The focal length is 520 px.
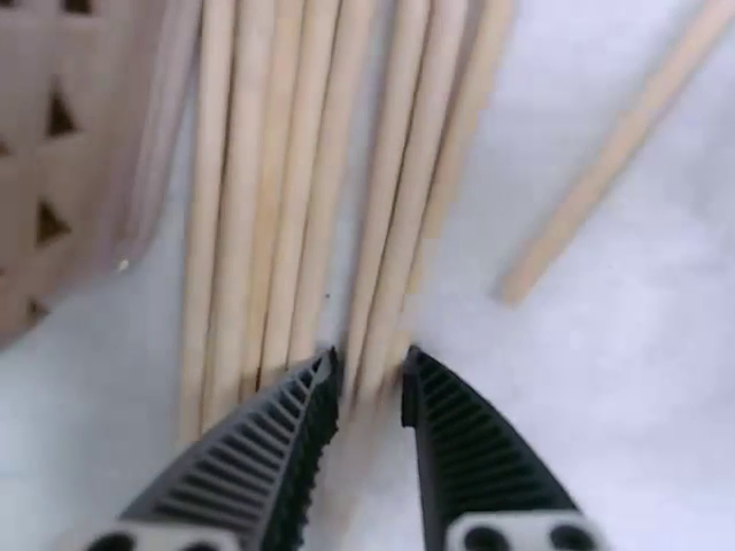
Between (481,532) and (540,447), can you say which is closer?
(481,532)

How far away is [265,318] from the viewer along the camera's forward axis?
0.127 metres

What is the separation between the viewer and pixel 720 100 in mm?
99

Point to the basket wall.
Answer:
(52, 172)

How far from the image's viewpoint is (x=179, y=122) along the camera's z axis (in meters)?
0.108

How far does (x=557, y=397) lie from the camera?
0.129m

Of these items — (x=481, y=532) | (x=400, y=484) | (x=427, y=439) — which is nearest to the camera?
(x=481, y=532)

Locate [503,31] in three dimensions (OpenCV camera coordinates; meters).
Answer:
(0.027, -0.044, 0.097)

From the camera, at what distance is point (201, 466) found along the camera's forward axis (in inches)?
3.67

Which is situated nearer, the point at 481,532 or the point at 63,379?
the point at 481,532

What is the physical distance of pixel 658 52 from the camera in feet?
0.322

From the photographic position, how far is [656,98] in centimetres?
10.0

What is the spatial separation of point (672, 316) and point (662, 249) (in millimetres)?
17

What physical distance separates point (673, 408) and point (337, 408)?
0.273ft

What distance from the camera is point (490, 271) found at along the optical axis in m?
0.117

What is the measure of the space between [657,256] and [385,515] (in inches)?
3.83

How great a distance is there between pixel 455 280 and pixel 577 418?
0.049 m

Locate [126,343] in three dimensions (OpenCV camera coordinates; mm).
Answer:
(-55, 18, 126)
